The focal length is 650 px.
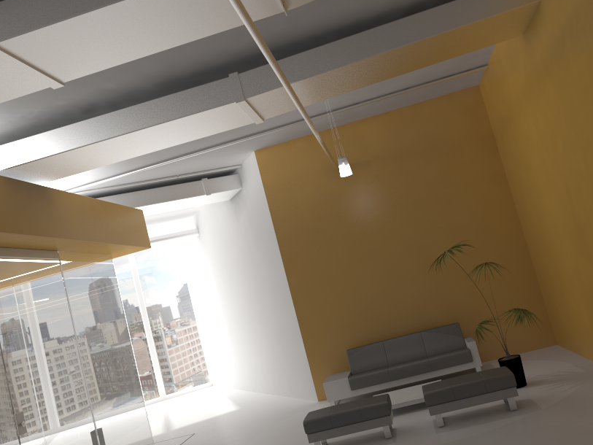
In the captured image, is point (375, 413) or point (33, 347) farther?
point (33, 347)

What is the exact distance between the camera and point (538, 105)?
306 inches

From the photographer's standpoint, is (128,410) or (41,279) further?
(128,410)

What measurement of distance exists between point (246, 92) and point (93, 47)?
2178 millimetres

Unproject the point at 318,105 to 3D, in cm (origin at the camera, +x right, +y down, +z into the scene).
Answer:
(33, -177, 977)

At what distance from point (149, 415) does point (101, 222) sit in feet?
24.0

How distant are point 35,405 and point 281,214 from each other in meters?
5.18

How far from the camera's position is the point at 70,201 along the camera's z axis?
29.2 ft

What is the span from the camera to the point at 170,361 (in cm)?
1817

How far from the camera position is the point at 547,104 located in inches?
292

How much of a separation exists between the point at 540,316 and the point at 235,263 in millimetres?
6369

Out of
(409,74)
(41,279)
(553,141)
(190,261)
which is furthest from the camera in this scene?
(190,261)

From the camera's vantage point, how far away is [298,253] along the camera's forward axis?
37.0 ft

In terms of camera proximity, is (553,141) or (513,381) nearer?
(513,381)

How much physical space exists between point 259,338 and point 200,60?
7.68 meters

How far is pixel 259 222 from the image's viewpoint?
12027mm

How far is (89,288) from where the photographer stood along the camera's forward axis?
9835 mm

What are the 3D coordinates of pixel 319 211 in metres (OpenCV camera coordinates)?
(0.39, -0.20, 11.26)

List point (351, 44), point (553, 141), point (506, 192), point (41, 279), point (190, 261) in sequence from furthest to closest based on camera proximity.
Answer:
point (190, 261) > point (506, 192) > point (41, 279) > point (553, 141) > point (351, 44)

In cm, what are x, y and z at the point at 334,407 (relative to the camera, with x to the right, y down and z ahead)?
(45, 220, 768)

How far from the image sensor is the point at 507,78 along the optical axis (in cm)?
893

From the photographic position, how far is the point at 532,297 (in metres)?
10.6

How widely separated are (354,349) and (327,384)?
907 millimetres
